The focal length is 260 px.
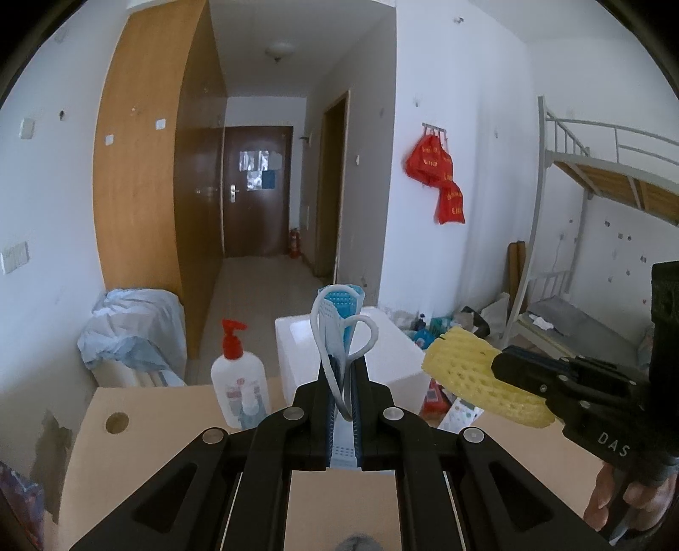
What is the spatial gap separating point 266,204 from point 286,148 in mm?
915

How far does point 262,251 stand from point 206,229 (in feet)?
5.402

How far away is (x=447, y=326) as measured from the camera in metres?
1.810

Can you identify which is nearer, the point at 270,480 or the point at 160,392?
the point at 270,480

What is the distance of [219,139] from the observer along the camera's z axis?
2611 millimetres

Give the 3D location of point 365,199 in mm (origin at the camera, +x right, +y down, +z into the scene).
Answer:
(174, -682, 1771)

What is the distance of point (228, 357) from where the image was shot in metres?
0.317

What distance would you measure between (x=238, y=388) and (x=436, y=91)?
1915mm

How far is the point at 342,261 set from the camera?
7.573 ft

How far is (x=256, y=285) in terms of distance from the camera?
2.816 m

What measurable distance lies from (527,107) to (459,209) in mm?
1525

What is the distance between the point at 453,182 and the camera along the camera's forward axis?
1479 mm

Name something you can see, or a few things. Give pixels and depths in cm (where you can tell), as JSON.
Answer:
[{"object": "blue face mask", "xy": [340, 314]}, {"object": "sleeve", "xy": [470, 377], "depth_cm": 14.7}, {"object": "bunk bed", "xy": [600, 335]}, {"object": "light wooden table", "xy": [170, 428], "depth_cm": 33.4}, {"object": "foam box", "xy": [382, 338]}]

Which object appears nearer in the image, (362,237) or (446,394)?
(446,394)

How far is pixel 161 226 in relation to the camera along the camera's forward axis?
119.1 centimetres

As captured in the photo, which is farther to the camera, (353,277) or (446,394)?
(353,277)

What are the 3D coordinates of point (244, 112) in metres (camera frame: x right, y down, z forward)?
(-1.395, -2.649, 2.909)

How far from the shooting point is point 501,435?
35.6cm
